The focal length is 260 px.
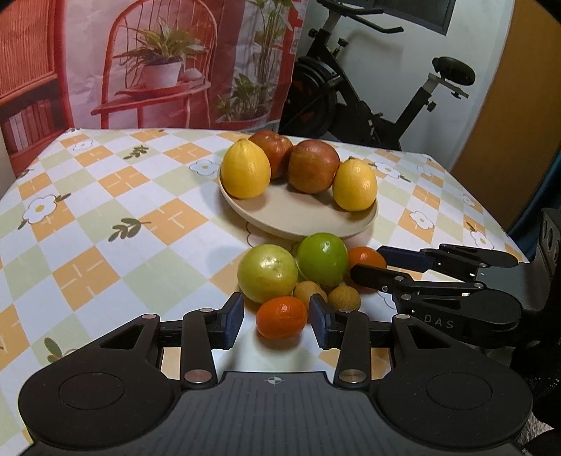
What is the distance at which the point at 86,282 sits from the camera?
19.0 centimetres

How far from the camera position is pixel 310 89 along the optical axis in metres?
1.218

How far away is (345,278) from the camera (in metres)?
0.240

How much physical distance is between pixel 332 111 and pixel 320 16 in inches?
22.17

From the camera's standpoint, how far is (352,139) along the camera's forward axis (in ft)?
4.276

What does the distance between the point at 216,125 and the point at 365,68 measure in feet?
3.112

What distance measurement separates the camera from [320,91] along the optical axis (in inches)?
46.78

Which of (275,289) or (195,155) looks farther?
(195,155)

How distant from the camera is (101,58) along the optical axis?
47.0 centimetres

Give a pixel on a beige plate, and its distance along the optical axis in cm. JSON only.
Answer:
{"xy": [301, 219], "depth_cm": 29.7}

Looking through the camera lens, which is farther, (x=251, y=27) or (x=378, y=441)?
(x=251, y=27)

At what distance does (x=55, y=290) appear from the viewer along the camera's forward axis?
174 mm

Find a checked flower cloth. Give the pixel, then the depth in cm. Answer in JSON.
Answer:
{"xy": [105, 210], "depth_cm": 25.5}

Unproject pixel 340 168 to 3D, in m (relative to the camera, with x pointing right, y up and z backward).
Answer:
(0.079, 0.083, -0.300)

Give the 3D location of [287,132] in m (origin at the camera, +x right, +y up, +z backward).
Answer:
(0.076, 0.616, -1.456)

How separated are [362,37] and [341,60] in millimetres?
213

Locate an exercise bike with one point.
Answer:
[368,105]

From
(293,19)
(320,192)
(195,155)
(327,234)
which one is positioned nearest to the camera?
(327,234)

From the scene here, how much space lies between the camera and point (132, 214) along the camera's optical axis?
260mm

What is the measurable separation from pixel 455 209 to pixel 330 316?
44.0cm
